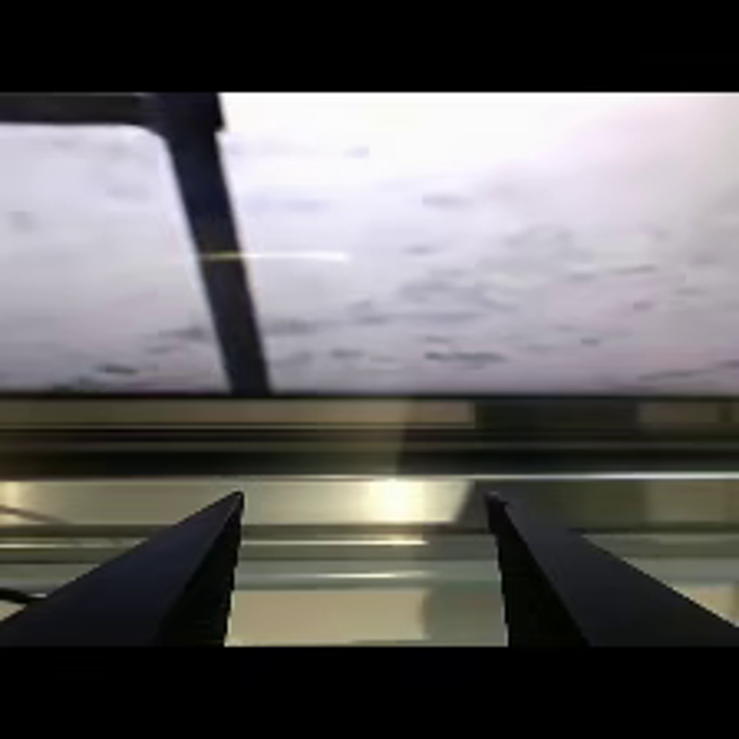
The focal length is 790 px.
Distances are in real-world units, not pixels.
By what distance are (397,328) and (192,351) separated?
64 millimetres

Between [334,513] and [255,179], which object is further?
[334,513]

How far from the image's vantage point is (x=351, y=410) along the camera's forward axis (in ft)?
0.873

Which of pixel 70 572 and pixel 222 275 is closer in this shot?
pixel 222 275

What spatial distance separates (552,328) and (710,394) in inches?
2.48

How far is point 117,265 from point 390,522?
0.142 metres

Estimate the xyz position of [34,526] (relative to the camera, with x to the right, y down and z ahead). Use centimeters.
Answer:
(-11.9, 5.5, 30.5)

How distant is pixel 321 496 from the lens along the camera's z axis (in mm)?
293

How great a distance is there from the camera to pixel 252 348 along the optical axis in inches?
9.79

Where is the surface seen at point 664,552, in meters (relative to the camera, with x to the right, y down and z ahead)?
(0.127, 0.068, 0.314)

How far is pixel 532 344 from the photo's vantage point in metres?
0.249

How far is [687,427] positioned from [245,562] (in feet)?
0.570

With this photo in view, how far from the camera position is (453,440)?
275 millimetres

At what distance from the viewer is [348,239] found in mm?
223

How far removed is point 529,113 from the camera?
0.200 metres

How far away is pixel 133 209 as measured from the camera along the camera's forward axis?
0.709 feet

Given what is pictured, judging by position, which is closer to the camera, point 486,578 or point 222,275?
point 222,275

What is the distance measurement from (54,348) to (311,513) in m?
0.111

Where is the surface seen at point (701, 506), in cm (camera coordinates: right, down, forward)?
(13.4, 4.7, 29.7)

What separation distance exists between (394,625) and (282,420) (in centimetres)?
13.1

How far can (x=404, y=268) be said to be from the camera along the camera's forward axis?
23.0 centimetres
